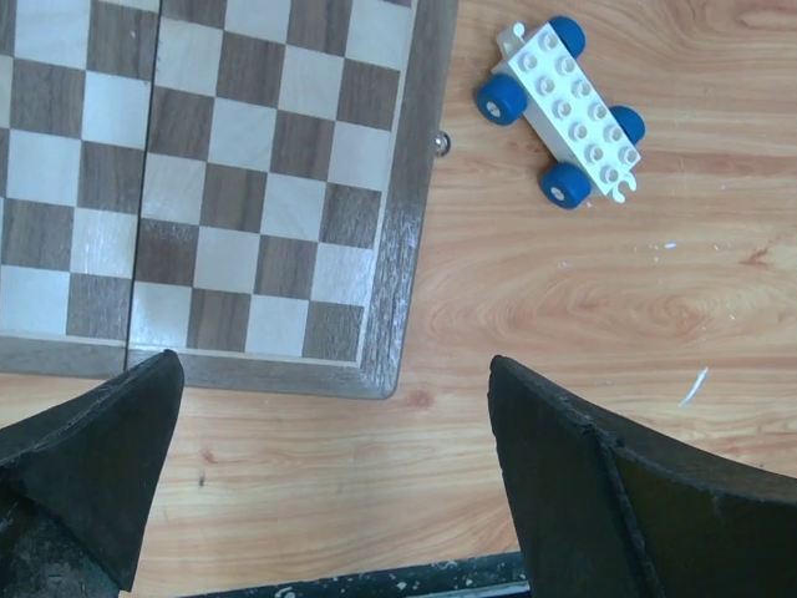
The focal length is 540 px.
How far is the fingertip position from the chessboard located at (131, 168)? Report lengths in centimetres. Use a full sentence.
=> From the end effector fingertips to the chessboard located at (131, 168) it is 16.3 centimetres.
Along the approach axis only, how far from the fingertips to the small white scrap located at (699, 380)? Report lengths in centimetres. Use a full sentence.
=> The gripper's remaining advance to be level with the small white scrap located at (699, 380) is 11.8 centimetres.
side-to-side offset of the small white scrap located at (699, 380) from fingertips
Report lengths in centimetres. Use a full sentence.
=> Lining my fingers up with the small white scrap located at (699, 380) takes a sideways move of 26.0 centimetres right.
